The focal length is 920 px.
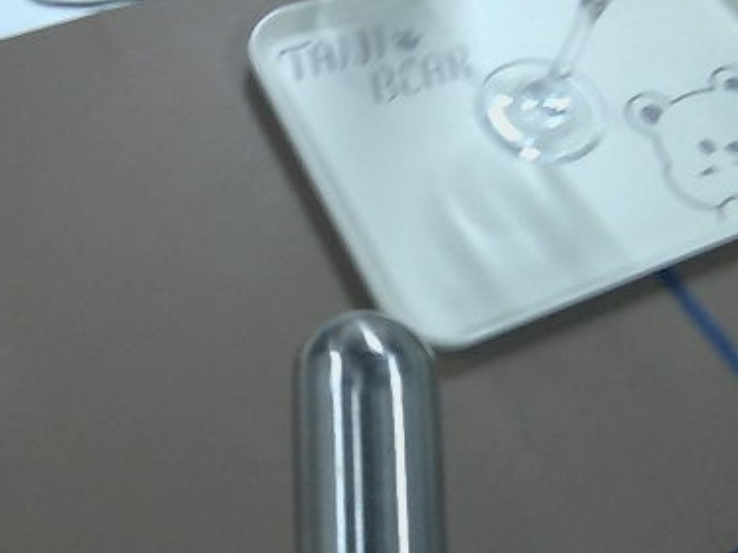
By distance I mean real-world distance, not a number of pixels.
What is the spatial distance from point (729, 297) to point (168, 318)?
286 mm

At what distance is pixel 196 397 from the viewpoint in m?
0.408

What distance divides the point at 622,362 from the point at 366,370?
1.157ft

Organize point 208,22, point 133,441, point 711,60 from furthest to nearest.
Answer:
point 711,60
point 208,22
point 133,441

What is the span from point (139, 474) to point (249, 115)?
0.692 ft

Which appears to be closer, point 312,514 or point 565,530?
point 312,514

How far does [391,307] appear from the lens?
17.66 inches

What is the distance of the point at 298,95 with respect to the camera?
51.2cm

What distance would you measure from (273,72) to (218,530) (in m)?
0.262

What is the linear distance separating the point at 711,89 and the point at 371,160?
22.3 centimetres

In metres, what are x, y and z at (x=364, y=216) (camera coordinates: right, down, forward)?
(-0.003, -0.031, 0.476)

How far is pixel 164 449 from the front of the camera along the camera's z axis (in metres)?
0.393

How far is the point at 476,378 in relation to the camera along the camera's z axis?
436 millimetres

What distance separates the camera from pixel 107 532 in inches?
14.58

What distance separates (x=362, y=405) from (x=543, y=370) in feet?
1.092

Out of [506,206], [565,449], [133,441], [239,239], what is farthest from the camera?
[506,206]

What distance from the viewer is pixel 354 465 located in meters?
0.121

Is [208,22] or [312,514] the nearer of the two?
[312,514]

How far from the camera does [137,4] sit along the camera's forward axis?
0.536 metres

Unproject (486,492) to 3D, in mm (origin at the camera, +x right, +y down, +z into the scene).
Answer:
(51, 94, 407)

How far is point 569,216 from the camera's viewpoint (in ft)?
1.627

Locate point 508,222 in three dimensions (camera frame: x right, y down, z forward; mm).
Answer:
(73, -29, 488)

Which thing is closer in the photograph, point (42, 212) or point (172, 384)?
point (172, 384)
